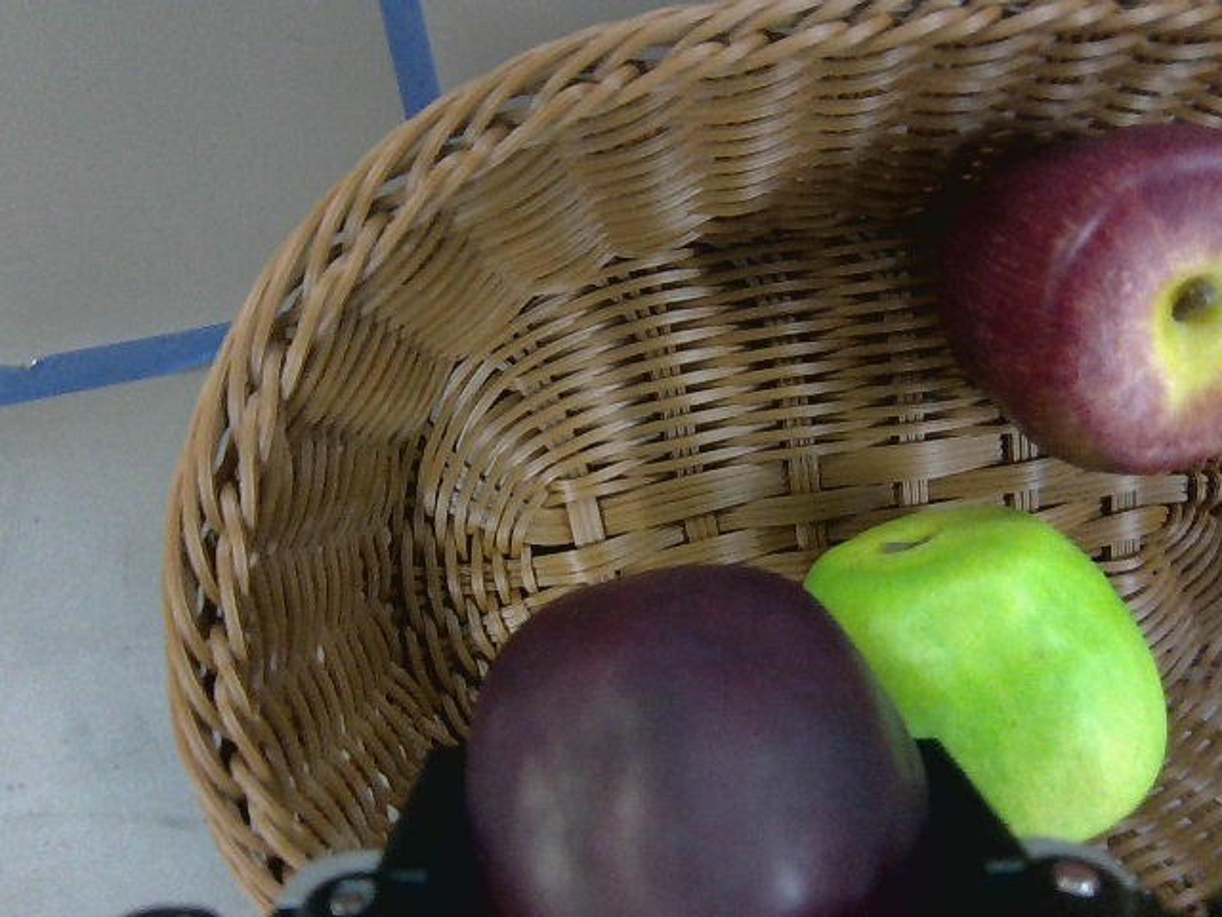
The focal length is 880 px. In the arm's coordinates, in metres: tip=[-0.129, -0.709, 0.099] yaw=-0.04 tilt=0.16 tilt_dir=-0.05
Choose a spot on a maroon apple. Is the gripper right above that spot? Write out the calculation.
Maroon apple: at (690, 746)
Where the gripper would land: (608, 640)
Offset right in the image ≈ -0.007 m (as if seen from straight overhead; perspective puts the point's pixel right of the landing spot)
Offset up in the image ≈ 0.022 m (as if seen from straight overhead; perspective puts the point's pixel below the landing spot)
Image right, in the arm's axes = (cos(yaw), sin(yaw)) = (cos(-0.04), sin(-0.04)) = (0.999, -0.040)
Image up, in the arm's axes = (-sin(yaw), cos(yaw)) = (0.040, 0.999)
Move = offset right * image right + offset up * image up = -0.007 * (0.999, -0.040) + 0.022 * (0.040, 0.999) = (-0.006, 0.022) m
New position = tip + move = (-0.129, -0.709) + (-0.006, 0.022) = (-0.135, -0.687) m
Length of the move = sqrt((-0.006)^2 + 0.022^2) = 0.023 m
Lined up (within 0.02 m)? 0.023 >= 0.02, so no
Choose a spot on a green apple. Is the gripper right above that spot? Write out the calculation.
Green apple: at (1014, 669)
Where the gripper would land: (608, 640)
Offset right in the image ≈ 0.077 m
Offset up in the image ≈ 0.010 m (as if seen from straight overhead; perspective puts the point's pixel below the landing spot)
Image right, in the arm's axes = (cos(yaw), sin(yaw)) = (cos(-0.04), sin(-0.04)) = (0.999, -0.040)
Image up, in the arm's axes = (-sin(yaw), cos(yaw)) = (0.040, 0.999)
Move = offset right * image right + offset up * image up = 0.077 * (0.999, -0.040) + 0.010 * (0.040, 0.999) = (0.077, 0.007) m
New position = tip + move = (-0.129, -0.709) + (0.077, 0.007) = (-0.052, -0.702) m
Length of the move = sqrt(0.077^2 + 0.007^2) = 0.077 m
Lined up (within 0.02 m)? 0.077 >= 0.02, so no
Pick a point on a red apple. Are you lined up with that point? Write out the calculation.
Red apple: at (1089, 306)
Where the gripper would land: (608, 640)
Offset right in the image ≈ 0.097 m
Offset up in the image ≈ 0.087 m
Image right, in the arm's axes = (cos(yaw), sin(yaw)) = (cos(-0.04), sin(-0.04)) = (0.999, -0.040)
Image up, in the arm's axes = (-sin(yaw), cos(yaw)) = (0.040, 0.999)
Move = offset right * image right + offset up * image up = 0.097 * (0.999, -0.040) + 0.087 * (0.040, 0.999) = (0.100, 0.083) m
New position = tip + move = (-0.129, -0.709) + (0.100, 0.083) = (-0.029, -0.626) m
Length of the move = sqrt(0.100^2 + 0.083^2) = 0.130 m
Lined up (within 0.02 m)? 0.130 >= 0.02, so no
